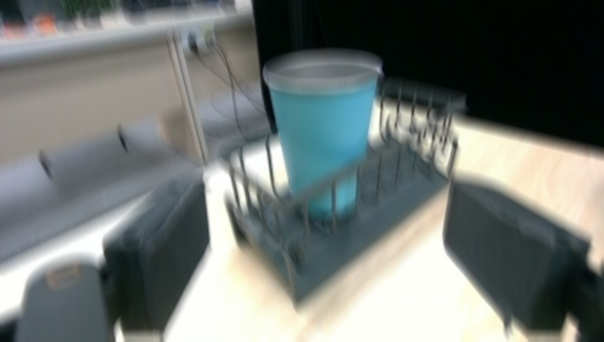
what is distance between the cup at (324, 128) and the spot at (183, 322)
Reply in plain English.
roughly 0.181 meters
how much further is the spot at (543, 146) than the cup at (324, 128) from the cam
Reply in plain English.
Looks like 0.217 meters.
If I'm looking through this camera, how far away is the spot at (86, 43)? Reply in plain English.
It's about 1.187 meters away.
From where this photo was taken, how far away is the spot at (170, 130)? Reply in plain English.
The spot at (170, 130) sits about 1.924 meters away.
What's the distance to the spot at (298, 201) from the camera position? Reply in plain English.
I'd estimate 0.193 meters.
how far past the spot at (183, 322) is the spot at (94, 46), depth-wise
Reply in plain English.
My estimate is 0.983 meters.
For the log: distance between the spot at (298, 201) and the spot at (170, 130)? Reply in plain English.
It comes to 1.934 meters.
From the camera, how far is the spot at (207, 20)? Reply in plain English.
I'd say 1.476 meters.
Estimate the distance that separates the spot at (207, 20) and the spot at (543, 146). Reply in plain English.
I get 1.483 meters.
